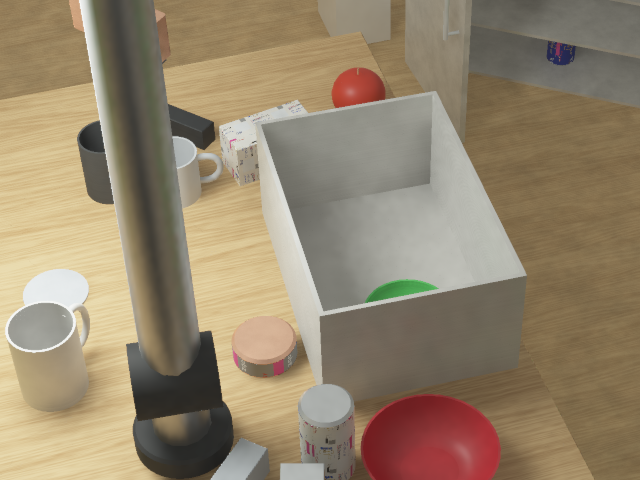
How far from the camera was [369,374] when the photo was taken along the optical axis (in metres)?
1.771

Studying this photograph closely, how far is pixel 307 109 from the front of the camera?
2.236 m

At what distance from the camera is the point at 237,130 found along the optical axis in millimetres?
2091

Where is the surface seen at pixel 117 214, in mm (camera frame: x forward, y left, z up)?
(1520, 218, 27)

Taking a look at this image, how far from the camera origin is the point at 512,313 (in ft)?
5.766

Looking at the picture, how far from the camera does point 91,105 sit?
7.417 ft

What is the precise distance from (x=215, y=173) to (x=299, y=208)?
13.6cm

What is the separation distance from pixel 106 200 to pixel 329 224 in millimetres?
334

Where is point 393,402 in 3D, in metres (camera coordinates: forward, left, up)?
(1.736, -0.090, -0.200)

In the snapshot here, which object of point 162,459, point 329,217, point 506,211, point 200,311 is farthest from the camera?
point 506,211

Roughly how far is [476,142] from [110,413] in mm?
1574

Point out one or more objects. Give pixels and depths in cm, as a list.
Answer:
- can [264,346]: 182.7 cm
- mug [53,367]: 174.9 cm

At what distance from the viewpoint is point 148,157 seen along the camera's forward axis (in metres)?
1.460

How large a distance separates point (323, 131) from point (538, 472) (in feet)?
1.878

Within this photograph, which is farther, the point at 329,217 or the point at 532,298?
the point at 532,298

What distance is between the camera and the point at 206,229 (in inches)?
80.38

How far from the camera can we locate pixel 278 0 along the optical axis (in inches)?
142.06

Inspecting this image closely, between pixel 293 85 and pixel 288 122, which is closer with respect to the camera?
pixel 288 122
